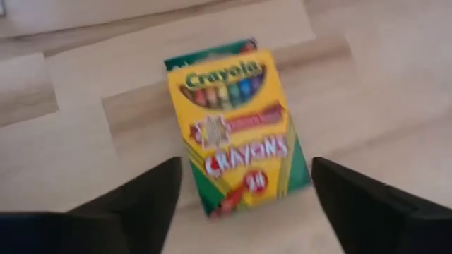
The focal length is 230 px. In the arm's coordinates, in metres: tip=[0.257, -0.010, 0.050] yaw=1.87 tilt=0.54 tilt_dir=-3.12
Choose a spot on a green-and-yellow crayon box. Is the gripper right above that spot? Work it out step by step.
Green-and-yellow crayon box: at (248, 163)
Spot straight below the gripper: (236, 168)
Error right in the image ≈ 0.007 m
Error up in the image ≈ 0.003 m
Image right, in the arm's axes = (cos(yaw), sin(yaw)) = (cos(1.87), sin(1.87)) = (-0.295, 0.956)
Image up, in the arm's axes = (-sin(yaw), cos(yaw)) = (-0.956, -0.295)
Move = error right × image right + error up × image up = 0.007 × (-0.295, 0.956) + 0.003 × (-0.956, -0.295) = (-0.005, 0.006) m
Target = tip + move = (0.257, -0.010) + (-0.005, 0.006) = (0.252, -0.004) m
Length of the move = √((-0.005)² + 0.006²) = 0.008 m
Lined up (within 0.02 m)? 0.008 < 0.02, so yes
